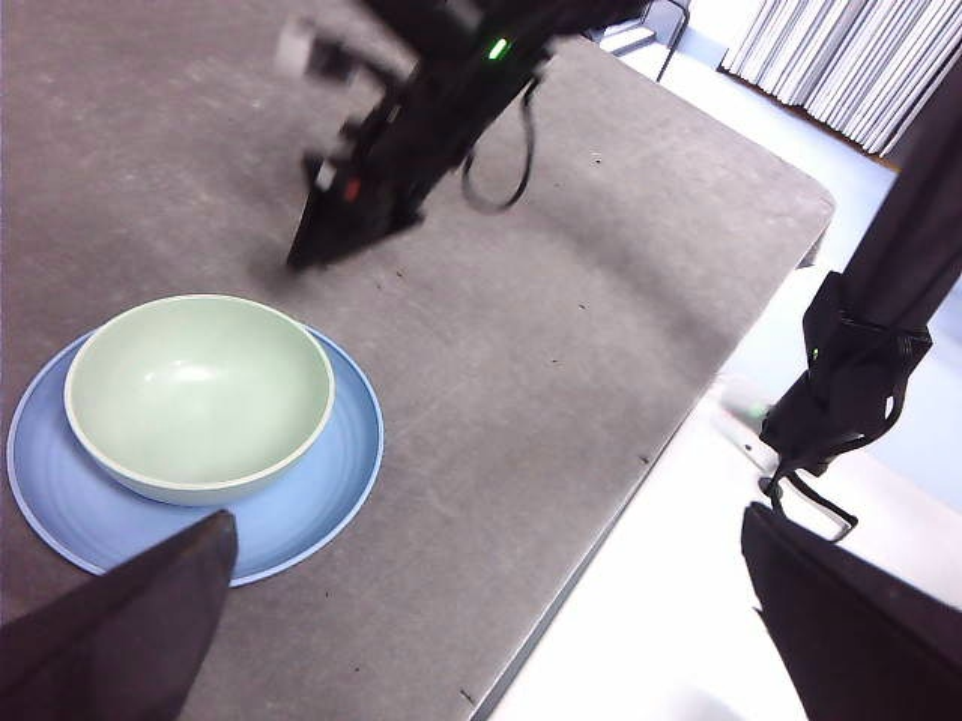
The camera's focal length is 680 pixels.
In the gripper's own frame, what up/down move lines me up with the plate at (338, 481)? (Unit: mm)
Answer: 146 millimetres down.
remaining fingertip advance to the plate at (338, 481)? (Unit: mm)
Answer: 263 millimetres.
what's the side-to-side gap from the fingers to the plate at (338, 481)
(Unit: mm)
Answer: 96 millimetres left.
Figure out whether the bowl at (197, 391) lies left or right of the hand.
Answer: Left.
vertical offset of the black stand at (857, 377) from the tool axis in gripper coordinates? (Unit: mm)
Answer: 109 millimetres down.
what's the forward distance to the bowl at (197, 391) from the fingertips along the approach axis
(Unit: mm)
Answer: 305 millimetres.
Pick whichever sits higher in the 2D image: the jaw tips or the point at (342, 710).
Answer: The jaw tips.
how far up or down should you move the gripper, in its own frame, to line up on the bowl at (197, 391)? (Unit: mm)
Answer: 103 millimetres down.
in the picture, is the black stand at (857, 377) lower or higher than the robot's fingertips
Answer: Higher.
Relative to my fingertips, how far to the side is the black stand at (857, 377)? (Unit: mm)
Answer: 255 millimetres right.
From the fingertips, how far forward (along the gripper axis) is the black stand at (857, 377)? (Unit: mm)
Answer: 343 millimetres.
